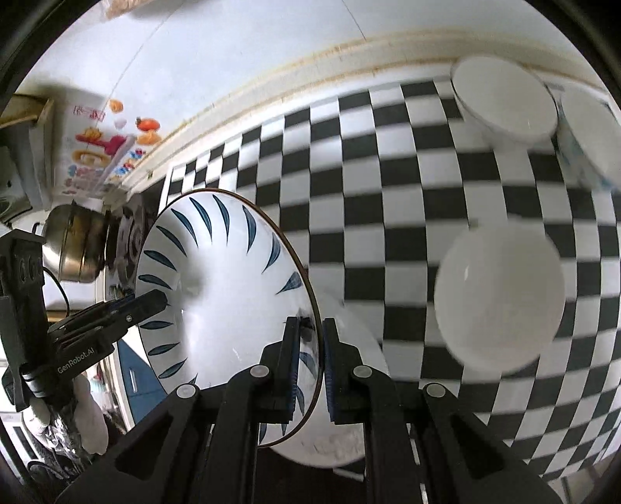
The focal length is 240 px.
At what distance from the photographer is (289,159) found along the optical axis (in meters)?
0.29

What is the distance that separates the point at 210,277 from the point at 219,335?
4.6 centimetres

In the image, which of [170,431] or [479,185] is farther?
[479,185]

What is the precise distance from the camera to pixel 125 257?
0.51 m

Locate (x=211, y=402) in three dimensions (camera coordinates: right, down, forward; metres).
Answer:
(-0.032, 0.046, 0.065)

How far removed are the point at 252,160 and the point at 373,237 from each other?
21.3 centimetres

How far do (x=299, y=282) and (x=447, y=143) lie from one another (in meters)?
0.20

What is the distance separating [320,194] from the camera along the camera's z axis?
262mm

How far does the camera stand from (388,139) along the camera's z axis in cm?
22.1

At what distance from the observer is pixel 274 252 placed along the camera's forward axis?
13.2 cm

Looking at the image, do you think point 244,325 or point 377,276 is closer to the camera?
point 244,325

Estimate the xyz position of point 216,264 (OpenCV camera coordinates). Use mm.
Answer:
(-64, 1, 160)

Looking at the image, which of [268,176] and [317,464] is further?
[268,176]

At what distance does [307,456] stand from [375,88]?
1.412ft

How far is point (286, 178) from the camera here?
11.31 inches

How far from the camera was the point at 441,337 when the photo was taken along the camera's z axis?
19.0cm

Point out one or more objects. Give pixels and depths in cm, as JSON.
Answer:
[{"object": "bowl", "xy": [229, 287], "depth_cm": 15.9}]

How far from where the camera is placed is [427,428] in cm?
5.3
